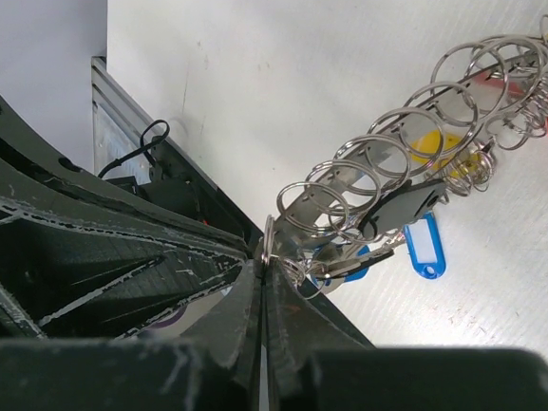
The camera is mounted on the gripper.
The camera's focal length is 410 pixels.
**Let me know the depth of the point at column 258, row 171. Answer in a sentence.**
The estimated depth of the point at column 258, row 171 from the camera is 15.0 in.

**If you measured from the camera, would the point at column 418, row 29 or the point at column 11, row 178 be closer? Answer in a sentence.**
Of the two, the point at column 418, row 29 and the point at column 11, row 178, the one nearest the camera is the point at column 11, row 178.

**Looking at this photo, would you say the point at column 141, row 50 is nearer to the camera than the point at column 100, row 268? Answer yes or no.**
No

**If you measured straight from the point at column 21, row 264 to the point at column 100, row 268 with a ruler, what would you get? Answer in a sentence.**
From the point at column 21, row 264 to the point at column 100, row 268 it is 1.0 in.

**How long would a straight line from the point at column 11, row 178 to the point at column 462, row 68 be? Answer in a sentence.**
In the real scene, the point at column 11, row 178 and the point at column 462, row 68 are separated by 8.7 in, point to point.

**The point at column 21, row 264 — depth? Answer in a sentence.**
Seen from the camera, the point at column 21, row 264 lies at a depth of 5.3 in.

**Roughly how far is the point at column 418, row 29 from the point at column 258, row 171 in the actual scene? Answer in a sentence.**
The distance from the point at column 418, row 29 to the point at column 258, row 171 is 7.3 in.

